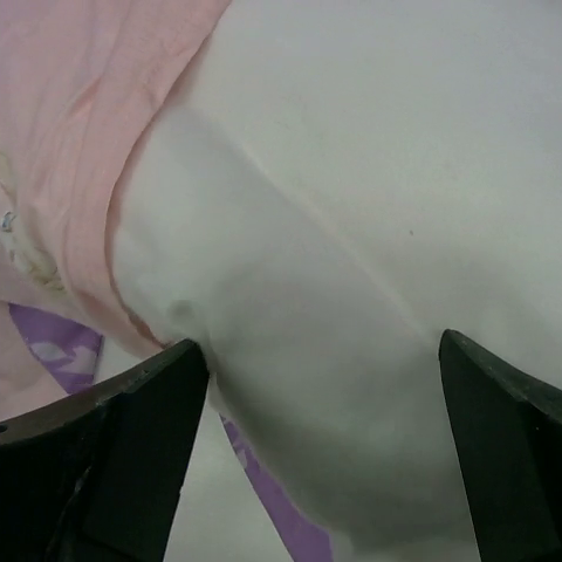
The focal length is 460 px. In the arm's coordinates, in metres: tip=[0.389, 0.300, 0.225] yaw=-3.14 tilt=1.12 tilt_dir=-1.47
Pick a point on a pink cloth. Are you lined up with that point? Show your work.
Pink cloth: at (82, 73)
Spot straight below the gripper: (329, 346)
Error right in the image ≈ -0.098 m
Error up in the image ≈ 0.110 m
Image right, in the arm's axes = (cos(yaw), sin(yaw)) = (cos(-3.14), sin(-3.14)) = (-1.000, -0.002)
Image up, in the arm's axes = (-sin(yaw), cos(yaw)) = (0.002, -1.000)
Move = error right × image right + error up × image up = -0.098 × (-1.000, -0.002) + 0.110 × (0.002, -1.000) = (0.098, -0.110) m
Target = tip + move = (0.389, 0.300) + (0.098, -0.110) = (0.487, 0.190) m
Length of the move = √(0.098² + (-0.110)²) = 0.147 m
Lined up (within 0.02 m)? 0.147 ≥ 0.02, so no
